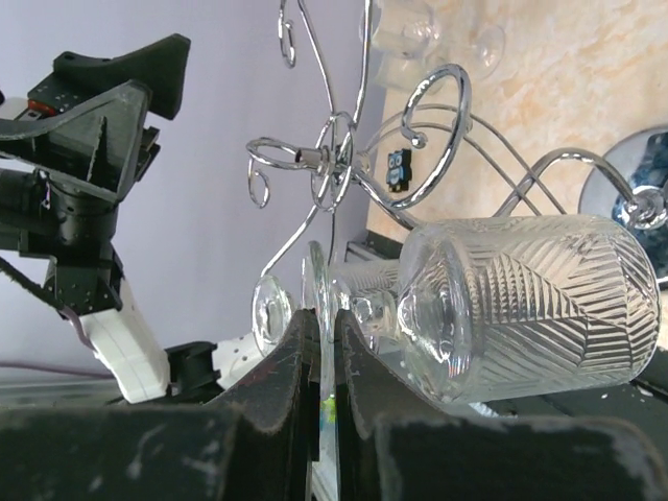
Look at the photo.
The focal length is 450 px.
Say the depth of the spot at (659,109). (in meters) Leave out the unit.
0.397

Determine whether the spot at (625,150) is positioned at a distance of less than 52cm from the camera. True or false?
true

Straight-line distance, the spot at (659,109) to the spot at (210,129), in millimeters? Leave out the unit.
654

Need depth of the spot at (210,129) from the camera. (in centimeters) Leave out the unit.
79.9

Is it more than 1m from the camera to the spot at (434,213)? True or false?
false

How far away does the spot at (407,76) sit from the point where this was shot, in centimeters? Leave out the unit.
66.9

